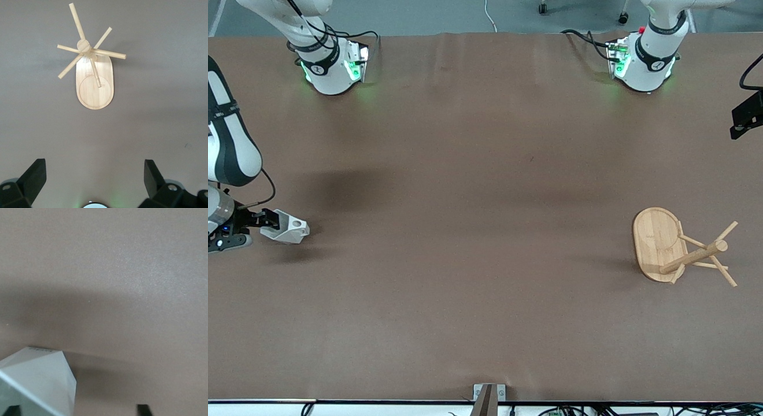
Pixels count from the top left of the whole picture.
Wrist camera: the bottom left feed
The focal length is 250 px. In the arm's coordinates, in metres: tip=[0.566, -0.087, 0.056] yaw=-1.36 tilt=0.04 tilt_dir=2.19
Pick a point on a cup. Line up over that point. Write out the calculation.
Cup: at (39, 377)
Where the gripper would land: (79, 413)
Offset right in the image ≈ -0.021 m
Offset up in the image ≈ 0.031 m
Image right, in the arm's axes = (cos(yaw), sin(yaw)) = (cos(-1.36), sin(-1.36)) = (0.209, -0.978)
Image up, in the arm's axes = (-sin(yaw), cos(yaw)) = (0.978, 0.209)
Move = offset right * image right + offset up * image up = -0.021 * (0.209, -0.978) + 0.031 * (0.978, 0.209) = (0.026, 0.027) m
Goal = tip + move = (0.566, -0.087) + (0.026, 0.027) = (0.592, -0.060) m
Distance to move = sqrt(0.026^2 + 0.027^2) = 0.037 m
Lined up to begin with (within 0.02 m)? 0.037 >= 0.02, so no
